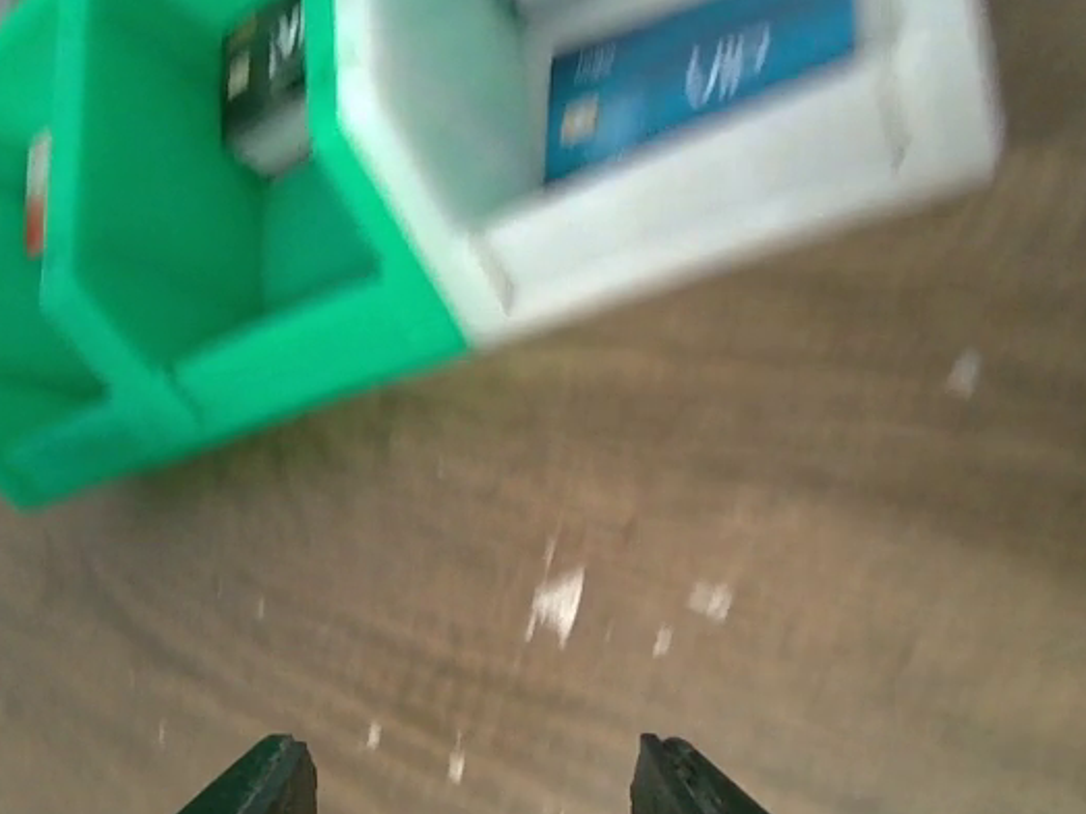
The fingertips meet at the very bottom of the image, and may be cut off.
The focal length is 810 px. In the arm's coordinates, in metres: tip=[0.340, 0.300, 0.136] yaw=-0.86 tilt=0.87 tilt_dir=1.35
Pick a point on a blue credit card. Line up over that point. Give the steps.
Blue credit card: at (689, 67)
Spot straight below the gripper: (764, 731)
Error right in the picture ≈ -0.003 m
Error up in the picture ≈ 0.174 m
Picture right, in the arm's axes = (cos(yaw), sin(yaw)) = (cos(-0.86), sin(-0.86)) = (0.652, -0.758)
Picture up, in the arm's axes = (-sin(yaw), cos(yaw)) = (0.758, 0.652)
Move = error right × picture right + error up × picture up = -0.003 × (0.652, -0.758) + 0.174 × (0.758, 0.652) = (0.130, 0.116) m
Goal = tip + move = (0.340, 0.300) + (0.130, 0.116) = (0.470, 0.416) m
Distance to move = √(0.130² + 0.116²) = 0.174 m
Lined up to begin with (within 0.02 m)? 0.174 ≥ 0.02, so no
